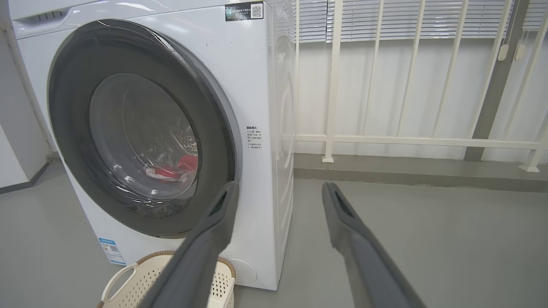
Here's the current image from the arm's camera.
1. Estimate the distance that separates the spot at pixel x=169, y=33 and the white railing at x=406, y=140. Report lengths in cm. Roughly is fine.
133 cm
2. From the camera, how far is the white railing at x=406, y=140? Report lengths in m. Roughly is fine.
1.25 m
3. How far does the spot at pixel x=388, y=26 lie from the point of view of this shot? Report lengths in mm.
1119 mm
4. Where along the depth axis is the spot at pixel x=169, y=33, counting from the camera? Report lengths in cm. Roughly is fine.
38 cm
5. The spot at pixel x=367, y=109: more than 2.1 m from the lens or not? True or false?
false
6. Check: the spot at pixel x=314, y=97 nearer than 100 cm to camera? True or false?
false
